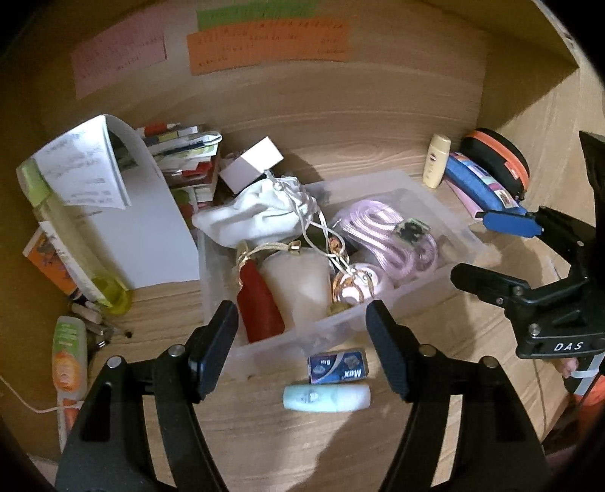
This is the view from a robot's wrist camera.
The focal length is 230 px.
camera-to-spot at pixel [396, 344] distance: 7.6 centimetres
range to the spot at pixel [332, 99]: 27.9 centimetres
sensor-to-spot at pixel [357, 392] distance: 15.4 centimetres
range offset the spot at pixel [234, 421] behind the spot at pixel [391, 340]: 6.8 centimetres
